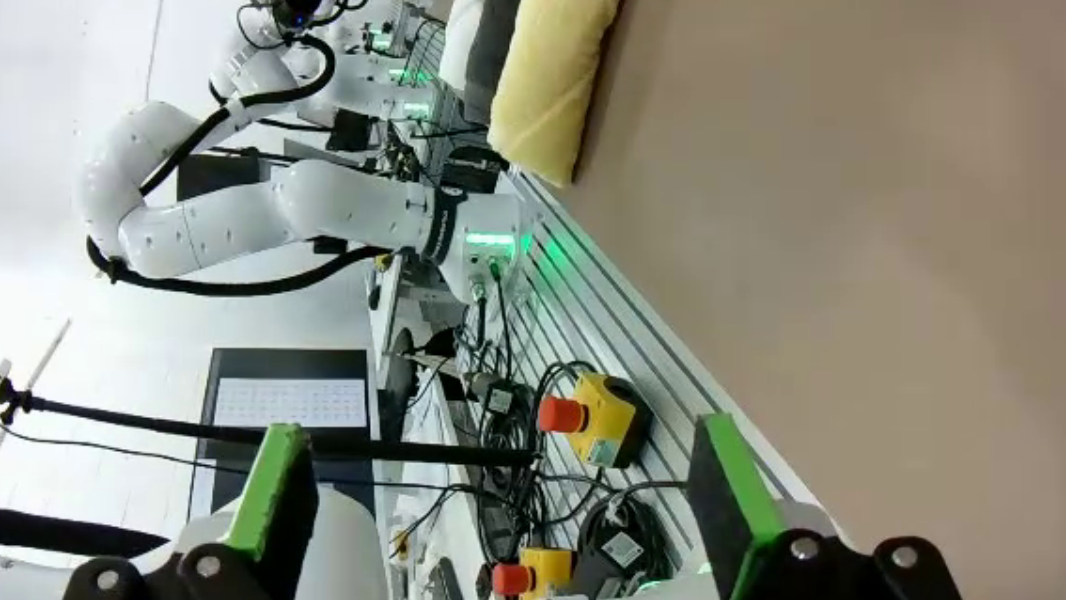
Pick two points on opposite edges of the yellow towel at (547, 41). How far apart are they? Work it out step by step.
Actual size ≈ 7.2 cm
Opposite edges: (513, 33), (599, 55)
Size in the image = √((599 − 513)² + (55 − 33)²) = 89 px
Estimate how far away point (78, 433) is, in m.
2.800
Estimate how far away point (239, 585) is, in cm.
8.6
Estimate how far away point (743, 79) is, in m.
0.366
